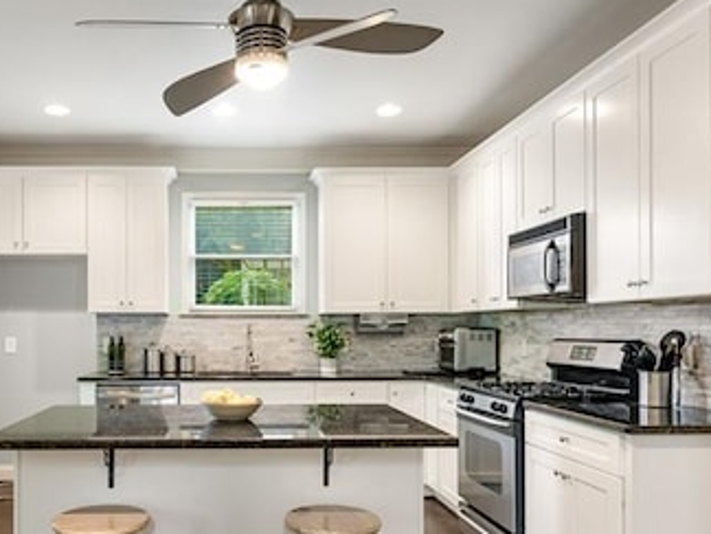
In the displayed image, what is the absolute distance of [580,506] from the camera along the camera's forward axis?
306 cm

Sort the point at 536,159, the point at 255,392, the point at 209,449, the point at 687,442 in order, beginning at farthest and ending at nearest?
the point at 255,392
the point at 536,159
the point at 687,442
the point at 209,449

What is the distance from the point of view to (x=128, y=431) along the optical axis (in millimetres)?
2336

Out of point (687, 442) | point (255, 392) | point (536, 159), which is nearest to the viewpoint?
point (687, 442)

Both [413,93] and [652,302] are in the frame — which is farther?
[413,93]

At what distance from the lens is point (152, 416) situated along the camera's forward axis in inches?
108

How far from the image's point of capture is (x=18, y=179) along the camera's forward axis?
16.7 feet

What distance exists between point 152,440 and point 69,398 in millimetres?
3546

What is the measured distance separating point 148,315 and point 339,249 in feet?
5.40

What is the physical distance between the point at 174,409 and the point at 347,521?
3.55 feet

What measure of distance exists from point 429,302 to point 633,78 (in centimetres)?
258

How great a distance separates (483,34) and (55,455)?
2857 mm

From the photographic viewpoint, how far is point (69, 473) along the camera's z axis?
237 centimetres

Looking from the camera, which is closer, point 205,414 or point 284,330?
point 205,414

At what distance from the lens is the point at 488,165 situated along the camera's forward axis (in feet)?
16.1

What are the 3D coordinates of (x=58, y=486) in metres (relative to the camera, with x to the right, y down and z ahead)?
(-1.12, 0.82, 2.35)

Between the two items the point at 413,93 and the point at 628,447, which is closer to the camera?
the point at 628,447

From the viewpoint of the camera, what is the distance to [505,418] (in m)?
3.65

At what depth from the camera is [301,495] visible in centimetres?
251

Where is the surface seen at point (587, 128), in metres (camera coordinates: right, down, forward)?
(1.10, -0.65, 3.64)

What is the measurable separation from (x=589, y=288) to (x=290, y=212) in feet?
9.35

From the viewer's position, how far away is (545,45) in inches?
153

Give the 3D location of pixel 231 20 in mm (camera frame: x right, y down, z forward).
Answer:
(-468, -893, 2561)
